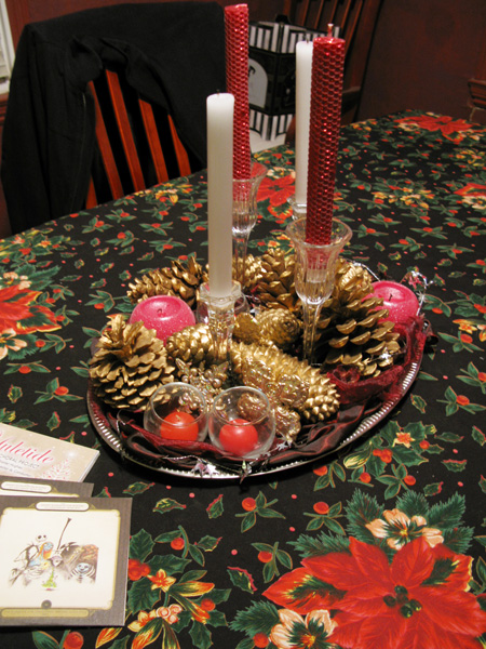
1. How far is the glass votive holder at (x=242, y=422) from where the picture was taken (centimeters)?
Approximately 95.2 cm.
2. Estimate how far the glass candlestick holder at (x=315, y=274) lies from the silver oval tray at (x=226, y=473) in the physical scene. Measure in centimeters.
They're about 23.5 cm apart.
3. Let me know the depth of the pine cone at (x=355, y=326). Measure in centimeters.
It's 102.8 cm away.
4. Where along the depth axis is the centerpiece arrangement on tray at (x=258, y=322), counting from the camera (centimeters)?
Maybe 107.1 cm.
